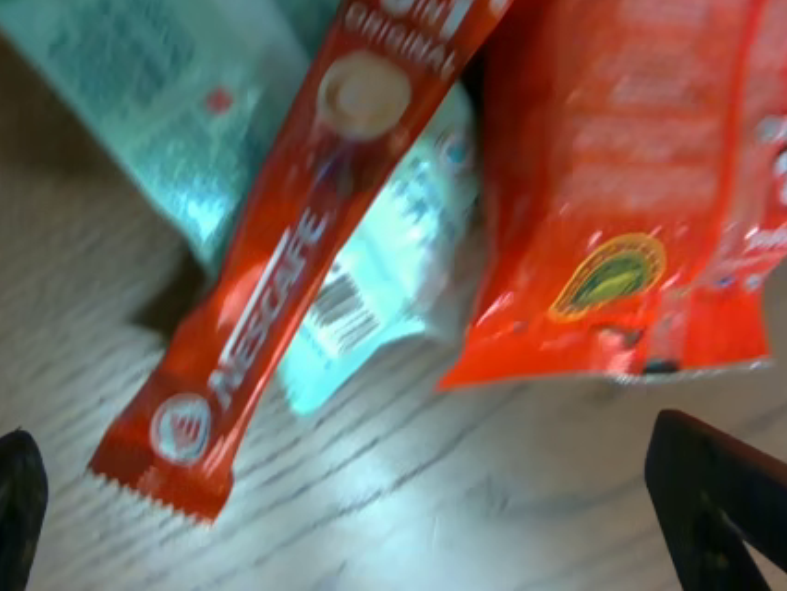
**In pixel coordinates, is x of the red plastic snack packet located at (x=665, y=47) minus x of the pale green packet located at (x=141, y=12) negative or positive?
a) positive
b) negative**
a

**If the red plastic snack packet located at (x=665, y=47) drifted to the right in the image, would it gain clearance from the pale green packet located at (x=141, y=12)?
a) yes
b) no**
a

